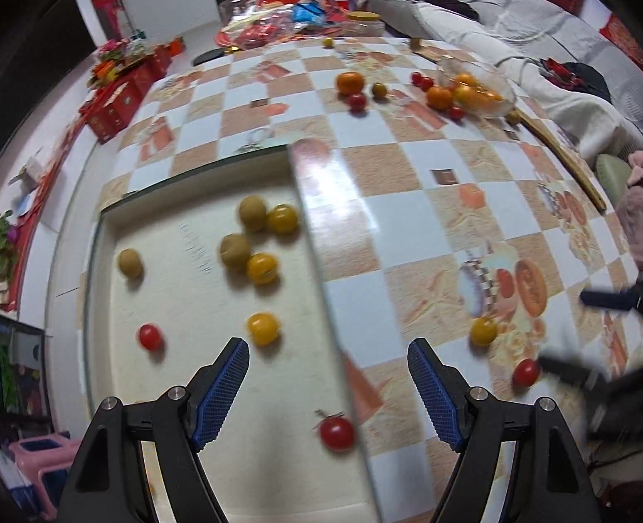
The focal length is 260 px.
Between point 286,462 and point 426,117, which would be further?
point 426,117

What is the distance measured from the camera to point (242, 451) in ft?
0.447

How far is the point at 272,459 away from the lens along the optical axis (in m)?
0.134

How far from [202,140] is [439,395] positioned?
0.331 meters

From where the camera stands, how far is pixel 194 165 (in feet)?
0.809

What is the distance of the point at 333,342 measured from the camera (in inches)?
6.61

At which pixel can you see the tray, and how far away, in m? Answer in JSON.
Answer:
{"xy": [118, 205], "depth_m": 0.192}

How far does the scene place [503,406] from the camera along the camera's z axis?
0.194 ft

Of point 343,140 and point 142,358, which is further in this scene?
point 343,140

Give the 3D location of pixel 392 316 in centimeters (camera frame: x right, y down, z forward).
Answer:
(5.1, 3.9, 17.4)

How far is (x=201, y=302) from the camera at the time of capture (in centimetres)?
18.0

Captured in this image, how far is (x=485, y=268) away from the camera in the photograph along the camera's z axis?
18.4 cm

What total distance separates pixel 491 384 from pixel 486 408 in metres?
0.126

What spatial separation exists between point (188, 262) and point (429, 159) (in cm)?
24.6

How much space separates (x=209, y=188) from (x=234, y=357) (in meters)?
0.176

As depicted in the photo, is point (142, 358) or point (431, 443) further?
point (142, 358)

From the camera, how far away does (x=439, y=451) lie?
0.433ft

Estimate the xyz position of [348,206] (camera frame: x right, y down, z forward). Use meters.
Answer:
(0.022, -0.046, 0.211)
